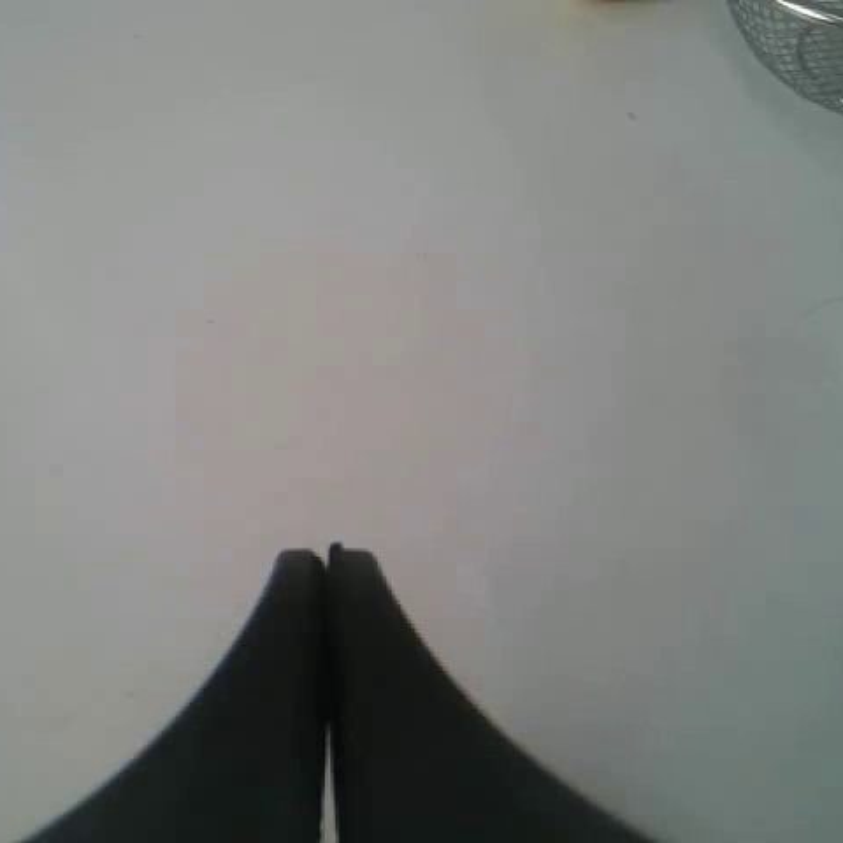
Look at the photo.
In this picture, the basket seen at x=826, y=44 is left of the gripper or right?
Right
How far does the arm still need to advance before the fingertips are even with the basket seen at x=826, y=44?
Approx. 27.3 cm
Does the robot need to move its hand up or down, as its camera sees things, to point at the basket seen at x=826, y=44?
Up
